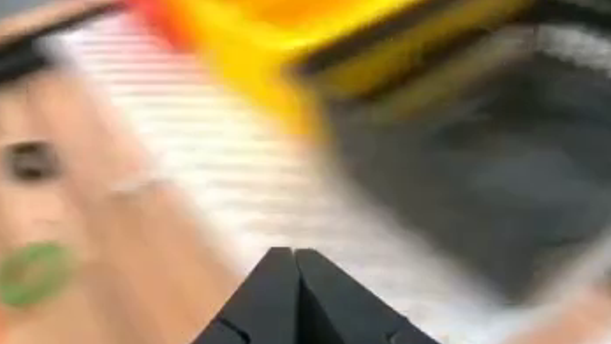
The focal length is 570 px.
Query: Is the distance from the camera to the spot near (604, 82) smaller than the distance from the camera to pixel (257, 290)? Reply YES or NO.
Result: NO
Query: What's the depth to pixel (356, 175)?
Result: 22.0 cm
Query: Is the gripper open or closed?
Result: The gripper looks closed, with its dark fingers meeting at the bottom of the view.
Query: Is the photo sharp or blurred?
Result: The photo is heavily blurred.
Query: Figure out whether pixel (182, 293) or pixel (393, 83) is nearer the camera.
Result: pixel (393, 83)
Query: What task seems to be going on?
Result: Unclear, the view is too blurred
